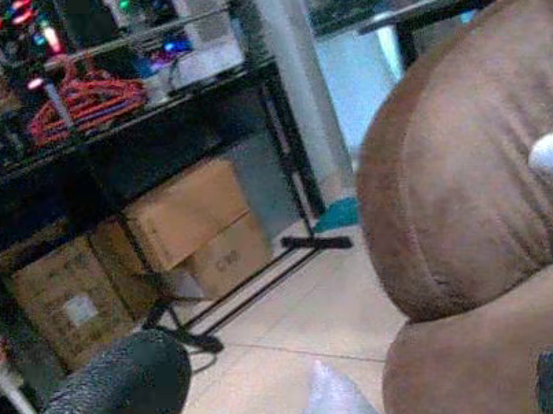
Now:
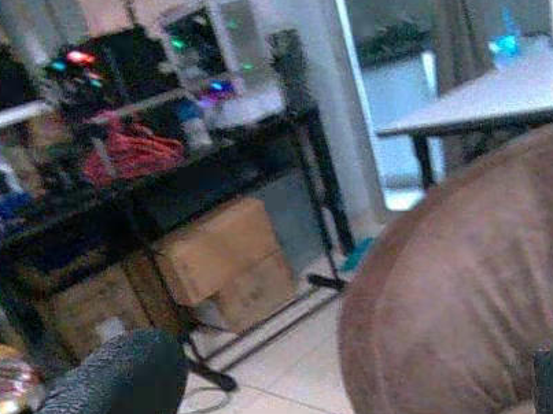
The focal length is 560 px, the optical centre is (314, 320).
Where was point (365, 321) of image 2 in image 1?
[390, 168]
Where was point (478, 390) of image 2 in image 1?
[514, 243]
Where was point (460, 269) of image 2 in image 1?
[485, 108]
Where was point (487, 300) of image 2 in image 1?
[516, 141]
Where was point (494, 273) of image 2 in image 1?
[521, 111]
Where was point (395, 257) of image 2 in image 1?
[414, 100]
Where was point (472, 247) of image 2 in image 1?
[495, 84]
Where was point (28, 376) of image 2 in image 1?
out of view
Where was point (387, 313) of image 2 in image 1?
[414, 156]
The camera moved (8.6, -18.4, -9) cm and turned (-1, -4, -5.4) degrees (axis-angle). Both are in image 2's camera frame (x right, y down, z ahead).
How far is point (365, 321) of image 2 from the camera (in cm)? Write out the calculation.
Same point in image 1: (390, 168)
Lens distortion: small
With the camera's turn undone = (390, 168) rotated by (1, 4, 5.4) degrees = (445, 165)
Disparity in y = 165 - 321 = -156 px
Pixels from centre = 165 - 320 = -155 px
Depth = (focal length · move down - pixels from centre · move ahead) / disparity = (560 · (-18.4) - (-155) · (-9)) / (-156) = (-10304 - 1395) / (-156) = -11699 / (-156) = 75.0 cm
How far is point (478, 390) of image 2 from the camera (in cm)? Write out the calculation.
Same point in image 1: (514, 243)
Lens distortion: small
With the camera's turn undone = (514, 243) rotated by (1, 4, 5.4) degrees = (567, 252)
Disparity in y = 252 - 390 = -138 px
Pixels from centre = 252 - 320 = -68 px
Depth = (focal length · move down - pixels from centre · move ahead) / disparity = (560 · (-18.4) - (-68) · (-9)) / (-138) = (-10304 - 612) / (-138) = -10916 / (-138) = 79.1 cm
